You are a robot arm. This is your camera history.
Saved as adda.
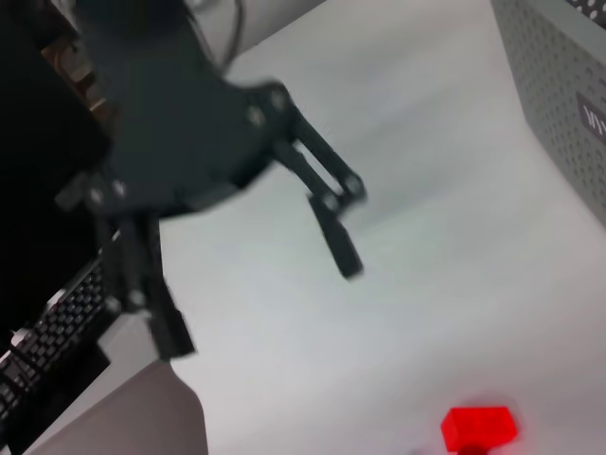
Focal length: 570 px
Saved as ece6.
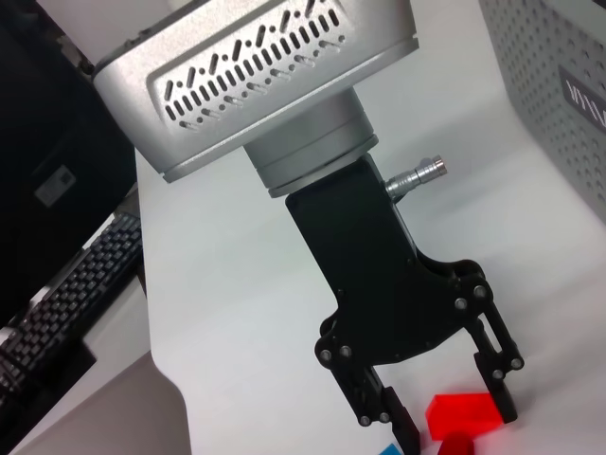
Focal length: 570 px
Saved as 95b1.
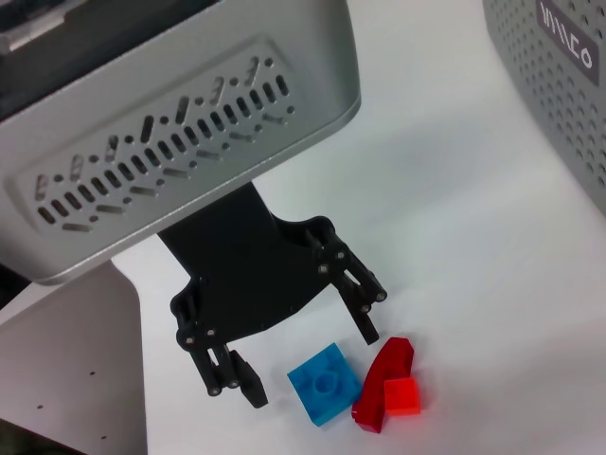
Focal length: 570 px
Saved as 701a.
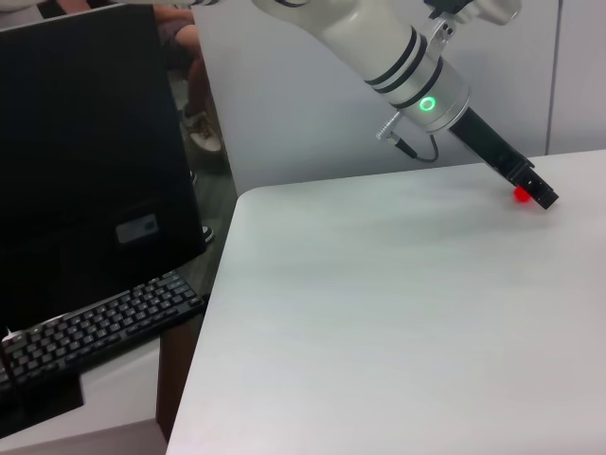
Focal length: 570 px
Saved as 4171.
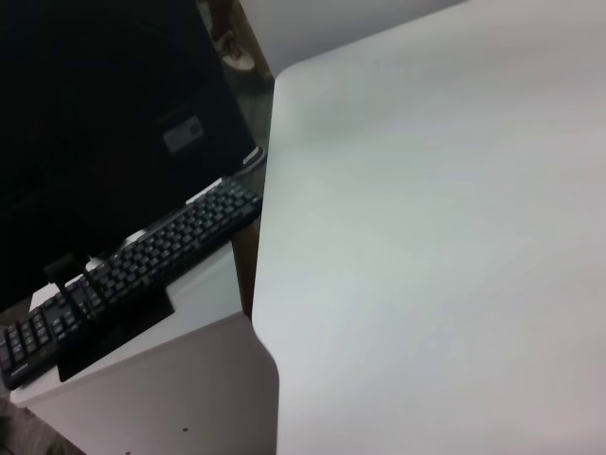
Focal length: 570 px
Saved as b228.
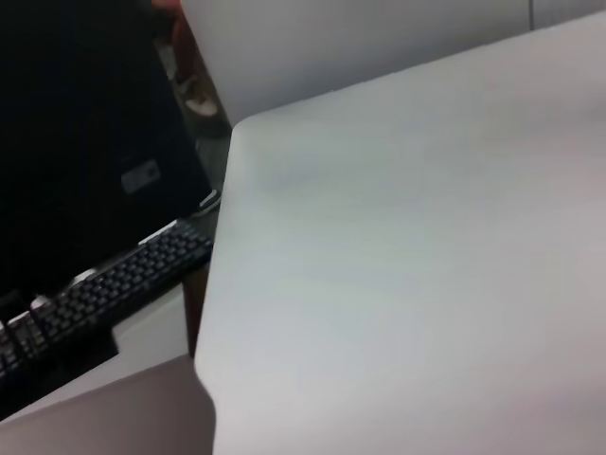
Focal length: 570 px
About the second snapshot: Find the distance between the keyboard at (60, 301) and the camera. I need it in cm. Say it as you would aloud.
Eighty-five centimetres

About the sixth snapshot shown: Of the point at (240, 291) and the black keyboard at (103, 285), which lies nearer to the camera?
The point at (240, 291)

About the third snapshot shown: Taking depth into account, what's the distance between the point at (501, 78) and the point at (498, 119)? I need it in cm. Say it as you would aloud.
Four centimetres

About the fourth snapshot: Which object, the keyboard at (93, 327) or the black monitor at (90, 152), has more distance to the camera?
The keyboard

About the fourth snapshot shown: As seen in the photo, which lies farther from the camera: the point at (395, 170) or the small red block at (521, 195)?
The point at (395, 170)

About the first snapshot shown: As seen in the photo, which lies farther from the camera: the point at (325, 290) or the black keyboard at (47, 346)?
The black keyboard at (47, 346)

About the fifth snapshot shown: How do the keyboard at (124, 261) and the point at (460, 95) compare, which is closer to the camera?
The point at (460, 95)

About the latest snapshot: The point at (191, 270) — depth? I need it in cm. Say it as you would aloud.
Eighty-five centimetres

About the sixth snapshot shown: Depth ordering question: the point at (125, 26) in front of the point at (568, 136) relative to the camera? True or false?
False

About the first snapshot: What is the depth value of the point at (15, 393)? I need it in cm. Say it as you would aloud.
Seventy-nine centimetres

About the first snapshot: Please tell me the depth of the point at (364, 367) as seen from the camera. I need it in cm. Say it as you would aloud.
Thirty-six centimetres

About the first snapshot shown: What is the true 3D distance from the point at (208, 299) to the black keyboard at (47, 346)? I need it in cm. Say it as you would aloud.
Forty-eight centimetres

